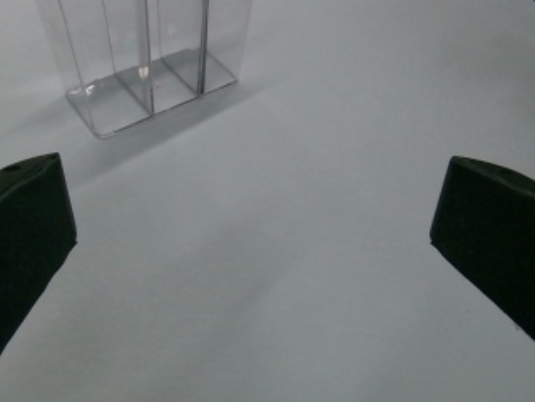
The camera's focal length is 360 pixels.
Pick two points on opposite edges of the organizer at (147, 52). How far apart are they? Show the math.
Physical size ≈ 13.1 cm
Opposite edges: (59, 68), (239, 68)
Size in pixels = 239 - 59 = 180 px
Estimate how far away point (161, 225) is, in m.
0.22
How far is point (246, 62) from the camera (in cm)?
32.0
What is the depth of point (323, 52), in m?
0.34
